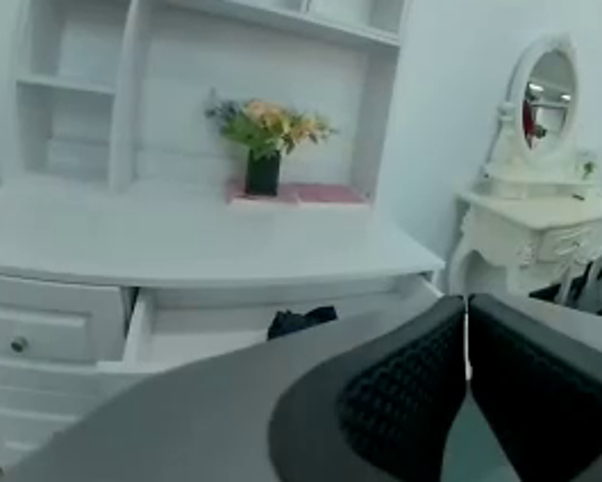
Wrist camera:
Query: Is it more than 0.75 m from the camera to point (466,217)? (yes/no)
Result: yes
Query: What is the depth value of point (534,12)?
Result: Depth: 1.118 m.
Query: Find the distance between point (455,10) and the camera.
Result: Somewhere near 1.049 m.
Query: which is nearer, point (339,312) or point (534,346)
Result: It looks like point (534,346) is nearer.
Query: How far are point (466,217) and point (566,351) from each other?
Result: About 1.464 m, straight-line.
Query: Quick one: depth of point (350,169)?
Result: It's roughly 1.220 m from the lens.
Query: Estimate the real-world distance between point (350,169) and point (534,346).
Result: Around 1.187 m, point to point.
Query: Has point (566,351) got more than 0.03 m of space between it and the camera? (yes/no)
Result: yes
